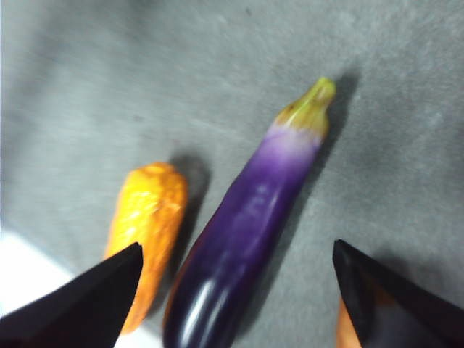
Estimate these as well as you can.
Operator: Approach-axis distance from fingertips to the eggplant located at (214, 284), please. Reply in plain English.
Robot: The along-axis distance from the fingertips to the eggplant located at (214, 284) works out to 5.2 centimeters.
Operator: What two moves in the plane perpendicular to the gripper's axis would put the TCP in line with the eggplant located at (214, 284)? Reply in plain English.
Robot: The alignment correction needed for the eggplant located at (214, 284) in the tool frame is 1.4 centimeters to the left and 5.9 centimeters down.
